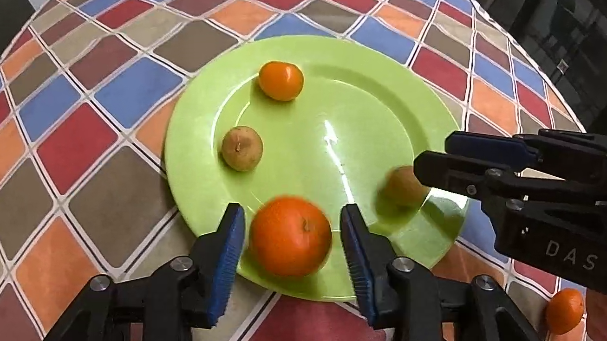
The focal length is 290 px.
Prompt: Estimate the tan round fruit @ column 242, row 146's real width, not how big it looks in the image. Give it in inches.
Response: Approx. 1.0 inches.

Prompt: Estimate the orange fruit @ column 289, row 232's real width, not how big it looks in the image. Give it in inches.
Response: Approx. 1.3 inches.

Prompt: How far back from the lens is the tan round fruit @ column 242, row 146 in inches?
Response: Approx. 6.7 inches.

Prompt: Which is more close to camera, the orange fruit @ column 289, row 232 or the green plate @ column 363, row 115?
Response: The orange fruit.

